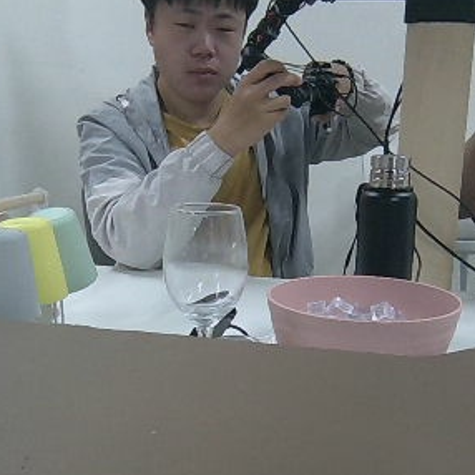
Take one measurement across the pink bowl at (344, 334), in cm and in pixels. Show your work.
Physical size ~ 17.6 cm
Opposite edges: (270, 306), (457, 321)
Size in pixels = sqrt((457 - 270)**2 + (321 - 306)**2) = 188 px
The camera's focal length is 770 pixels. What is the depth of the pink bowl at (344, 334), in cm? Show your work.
Depth = focal length * physical size / size in pixels = 770 * 17.6 / 188 = 72.1 cm
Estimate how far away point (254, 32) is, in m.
1.285
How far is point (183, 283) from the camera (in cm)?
66.8
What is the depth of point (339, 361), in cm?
56.3
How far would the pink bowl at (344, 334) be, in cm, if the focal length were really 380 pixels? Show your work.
Depth = focal length * physical size / size in pixels = 380 * 17.6 / 188 = 35.6 cm
